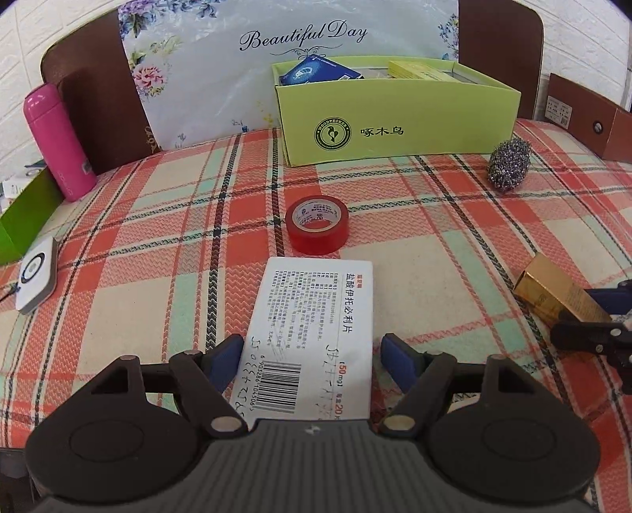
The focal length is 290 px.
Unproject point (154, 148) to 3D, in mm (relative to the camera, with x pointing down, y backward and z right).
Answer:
(-183, -380, -243)

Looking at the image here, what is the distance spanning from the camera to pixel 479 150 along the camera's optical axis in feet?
0.947

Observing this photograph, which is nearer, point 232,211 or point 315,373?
point 315,373

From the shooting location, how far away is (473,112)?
0.250 metres

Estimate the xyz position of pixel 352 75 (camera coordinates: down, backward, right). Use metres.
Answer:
(-0.181, -0.233, 0.038)

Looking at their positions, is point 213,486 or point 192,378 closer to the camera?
point 213,486

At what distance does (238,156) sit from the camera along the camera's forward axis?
0.316 meters

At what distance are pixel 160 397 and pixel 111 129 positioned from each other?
41.0 cm

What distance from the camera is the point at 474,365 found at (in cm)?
9.0

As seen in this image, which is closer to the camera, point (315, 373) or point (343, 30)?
point (315, 373)

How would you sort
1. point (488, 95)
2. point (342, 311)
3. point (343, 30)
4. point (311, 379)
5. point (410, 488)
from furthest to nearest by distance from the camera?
point (343, 30) → point (488, 95) → point (342, 311) → point (311, 379) → point (410, 488)

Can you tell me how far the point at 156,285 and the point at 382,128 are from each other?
0.248 meters

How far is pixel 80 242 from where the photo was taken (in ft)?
0.803

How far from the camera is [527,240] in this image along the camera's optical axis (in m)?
0.201

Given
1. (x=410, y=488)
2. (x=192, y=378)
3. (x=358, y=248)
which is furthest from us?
(x=358, y=248)

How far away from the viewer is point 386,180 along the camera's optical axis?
10.26 inches

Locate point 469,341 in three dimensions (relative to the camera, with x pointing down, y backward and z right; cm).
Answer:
(4.4, -15.2, 9.3)

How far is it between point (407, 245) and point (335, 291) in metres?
0.082

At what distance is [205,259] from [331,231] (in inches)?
3.83

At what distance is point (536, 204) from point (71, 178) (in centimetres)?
60.1

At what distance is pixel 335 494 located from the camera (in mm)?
40

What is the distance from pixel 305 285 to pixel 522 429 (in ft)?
0.419

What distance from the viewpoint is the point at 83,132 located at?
1.059ft
